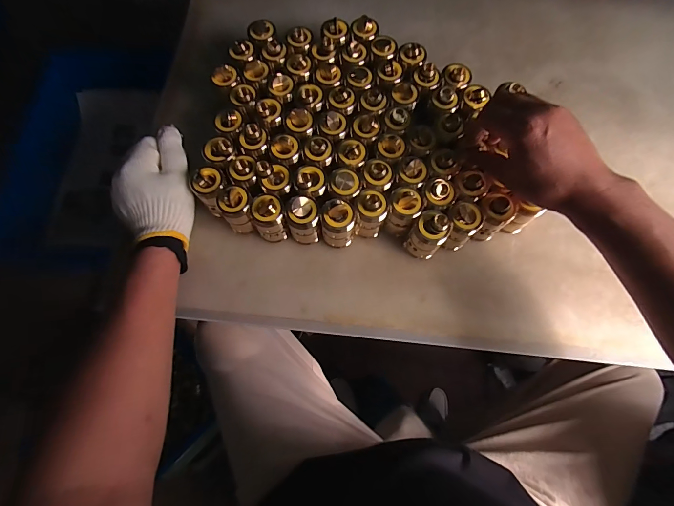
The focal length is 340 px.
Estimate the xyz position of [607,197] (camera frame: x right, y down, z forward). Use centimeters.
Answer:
(22.9, -4.7, 29.1)

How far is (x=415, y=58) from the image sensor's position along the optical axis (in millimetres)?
444

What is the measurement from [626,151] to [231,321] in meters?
0.56

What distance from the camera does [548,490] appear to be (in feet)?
1.48

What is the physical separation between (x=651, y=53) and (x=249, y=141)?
1.999 feet

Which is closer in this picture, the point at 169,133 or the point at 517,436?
the point at 169,133

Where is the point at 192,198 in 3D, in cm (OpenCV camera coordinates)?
(-16.8, -6.4, 39.8)

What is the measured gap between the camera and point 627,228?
0.929 feet

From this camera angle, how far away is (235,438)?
1.628 feet

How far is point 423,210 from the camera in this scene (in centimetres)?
39.4

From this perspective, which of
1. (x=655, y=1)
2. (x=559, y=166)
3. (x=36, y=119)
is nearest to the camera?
(x=559, y=166)

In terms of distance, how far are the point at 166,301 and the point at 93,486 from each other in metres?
0.16

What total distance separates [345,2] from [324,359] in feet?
2.46

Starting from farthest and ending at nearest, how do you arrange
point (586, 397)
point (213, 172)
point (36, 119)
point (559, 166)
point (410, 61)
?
point (36, 119), point (586, 397), point (410, 61), point (213, 172), point (559, 166)

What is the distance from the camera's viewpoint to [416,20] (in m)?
0.54

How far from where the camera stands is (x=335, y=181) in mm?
382

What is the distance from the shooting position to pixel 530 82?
19.61 inches

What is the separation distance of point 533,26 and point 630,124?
0.666 ft

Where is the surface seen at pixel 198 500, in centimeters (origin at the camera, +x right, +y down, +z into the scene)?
(-34.2, 61.2, 85.0)

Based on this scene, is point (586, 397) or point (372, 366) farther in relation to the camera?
point (372, 366)

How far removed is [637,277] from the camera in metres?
0.29

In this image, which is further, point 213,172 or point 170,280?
point 213,172

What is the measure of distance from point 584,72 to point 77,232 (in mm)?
1081
